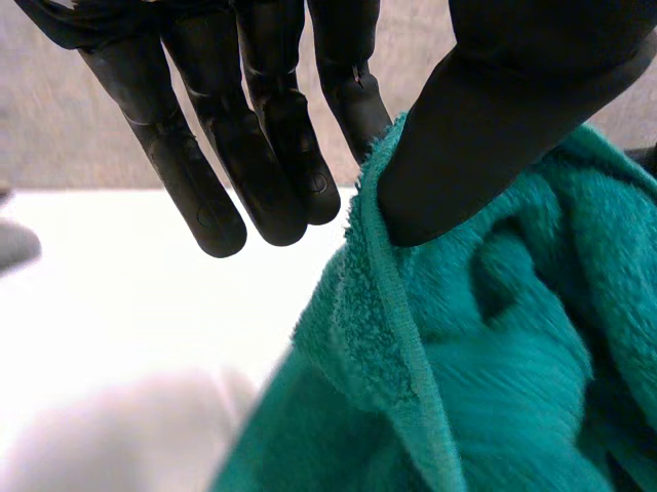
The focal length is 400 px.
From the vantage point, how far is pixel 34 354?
0.784 ft

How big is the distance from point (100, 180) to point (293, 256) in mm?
355

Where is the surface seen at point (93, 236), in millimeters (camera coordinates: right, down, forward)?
(-244, -14, 414)

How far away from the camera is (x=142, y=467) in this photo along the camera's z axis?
0.180 m

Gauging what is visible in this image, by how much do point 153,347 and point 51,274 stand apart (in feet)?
0.464

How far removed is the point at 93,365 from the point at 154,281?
0.110m

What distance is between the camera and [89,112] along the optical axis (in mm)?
545

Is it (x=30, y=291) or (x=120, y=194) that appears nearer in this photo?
(x=30, y=291)

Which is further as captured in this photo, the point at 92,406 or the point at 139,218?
the point at 139,218

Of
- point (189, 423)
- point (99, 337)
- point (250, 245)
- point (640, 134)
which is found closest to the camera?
point (189, 423)

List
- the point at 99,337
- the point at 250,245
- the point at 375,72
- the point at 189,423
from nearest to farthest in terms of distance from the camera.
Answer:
1. the point at 189,423
2. the point at 99,337
3. the point at 250,245
4. the point at 375,72

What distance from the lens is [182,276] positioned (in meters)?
0.352

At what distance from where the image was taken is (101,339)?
0.259m

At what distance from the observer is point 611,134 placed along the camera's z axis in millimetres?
1132

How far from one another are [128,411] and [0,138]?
1.619 feet

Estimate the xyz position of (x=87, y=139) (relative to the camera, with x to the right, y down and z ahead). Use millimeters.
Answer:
(-336, -153, 556)

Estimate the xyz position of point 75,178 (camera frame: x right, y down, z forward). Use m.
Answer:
(-0.360, -0.100, 0.566)

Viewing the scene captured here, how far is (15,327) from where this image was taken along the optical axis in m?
0.260

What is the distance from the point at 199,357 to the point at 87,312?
0.098m

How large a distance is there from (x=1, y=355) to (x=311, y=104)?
1.878 feet

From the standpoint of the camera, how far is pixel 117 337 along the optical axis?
0.860 feet

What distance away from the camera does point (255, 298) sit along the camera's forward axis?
1.082 feet

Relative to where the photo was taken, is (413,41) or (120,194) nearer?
(120,194)
